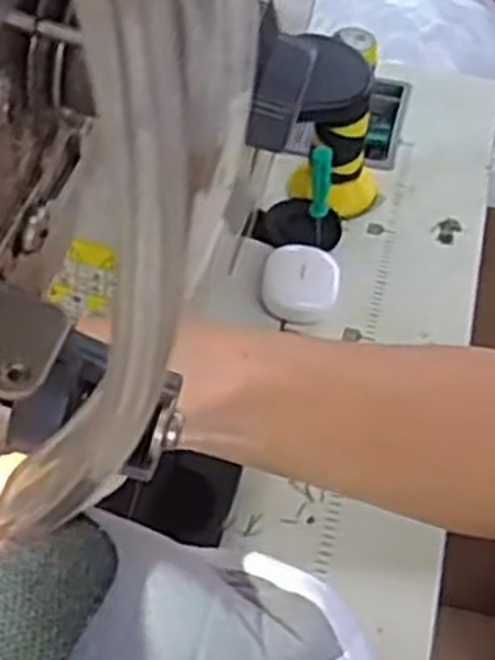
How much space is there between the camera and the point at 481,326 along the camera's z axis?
834 millimetres

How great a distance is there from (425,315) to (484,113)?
0.709 feet

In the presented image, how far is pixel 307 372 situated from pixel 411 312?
0.957ft

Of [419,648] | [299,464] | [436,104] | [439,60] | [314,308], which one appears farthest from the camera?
[439,60]

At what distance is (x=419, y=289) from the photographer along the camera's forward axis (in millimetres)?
599

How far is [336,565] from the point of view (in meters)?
0.465

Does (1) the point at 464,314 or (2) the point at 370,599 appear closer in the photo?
(2) the point at 370,599

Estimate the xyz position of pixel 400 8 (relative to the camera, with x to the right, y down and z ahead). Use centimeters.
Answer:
(16.8, -35.4, 102.3)

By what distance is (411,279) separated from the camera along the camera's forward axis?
0.605 meters

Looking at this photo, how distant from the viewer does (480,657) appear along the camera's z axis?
3.648 ft

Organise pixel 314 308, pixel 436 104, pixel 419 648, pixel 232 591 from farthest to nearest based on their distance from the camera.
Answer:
1. pixel 436 104
2. pixel 314 308
3. pixel 419 648
4. pixel 232 591

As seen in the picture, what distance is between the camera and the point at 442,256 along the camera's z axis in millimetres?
623

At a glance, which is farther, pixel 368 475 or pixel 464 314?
pixel 464 314

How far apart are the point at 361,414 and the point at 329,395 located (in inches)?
0.79

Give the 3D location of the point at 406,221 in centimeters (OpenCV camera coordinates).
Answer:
(10.9, -7.5, 64.1)

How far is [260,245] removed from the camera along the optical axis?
61.3 centimetres

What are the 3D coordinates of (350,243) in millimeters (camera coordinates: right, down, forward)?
(69, -58, 627)

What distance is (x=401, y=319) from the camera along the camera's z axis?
22.80 inches

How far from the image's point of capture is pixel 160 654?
0.255 m

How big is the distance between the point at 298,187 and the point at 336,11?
469mm

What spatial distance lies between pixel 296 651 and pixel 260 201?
0.440 metres

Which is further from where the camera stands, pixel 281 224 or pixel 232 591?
pixel 281 224

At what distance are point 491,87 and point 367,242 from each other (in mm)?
203
